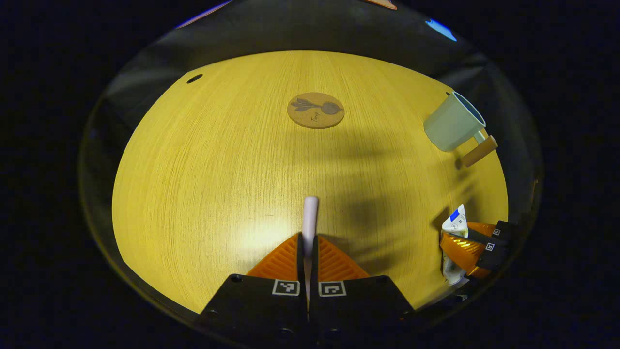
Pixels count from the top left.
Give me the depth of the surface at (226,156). 17.2 centimetres.
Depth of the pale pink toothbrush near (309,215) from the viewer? 14.6 centimetres.
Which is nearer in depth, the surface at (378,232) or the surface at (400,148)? The surface at (378,232).
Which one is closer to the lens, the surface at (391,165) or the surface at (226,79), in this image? The surface at (391,165).
